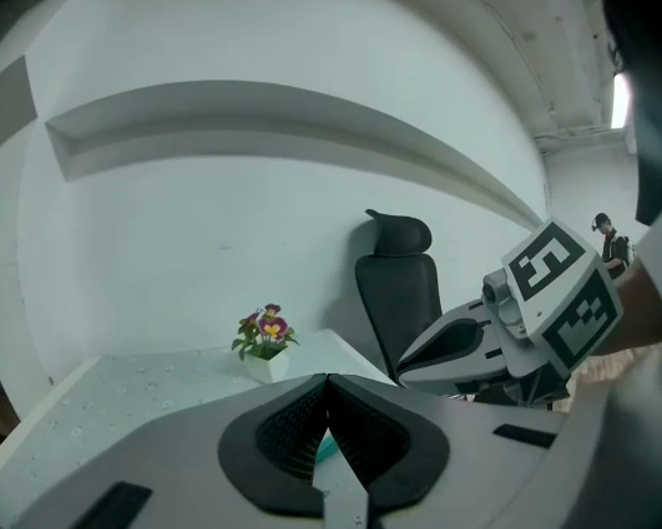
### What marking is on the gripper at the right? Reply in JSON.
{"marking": "black and white square fiducial markers"}

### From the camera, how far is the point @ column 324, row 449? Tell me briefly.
Looks like 17.2 cm.

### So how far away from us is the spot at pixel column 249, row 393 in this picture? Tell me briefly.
7.0 cm, roughly.

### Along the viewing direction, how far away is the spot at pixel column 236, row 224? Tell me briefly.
Estimated at 52.3 cm.

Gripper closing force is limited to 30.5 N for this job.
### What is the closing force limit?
The gripper closing force limit is 30.5 N.

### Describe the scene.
A wide-angle view shows a light patterned table with a small potted plant in a white pot, next to a black office chair against a white wall. A second gripper with black and white markers reaches in from the right, and the camera's own gripper jaws are at the bottom. A person stands in the background at the far right.

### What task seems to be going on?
Someone seems to be using hand-held grippers to work at a table, though the exact task isn't clear.

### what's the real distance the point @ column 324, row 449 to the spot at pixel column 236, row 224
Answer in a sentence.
It comes to 57.0 cm.

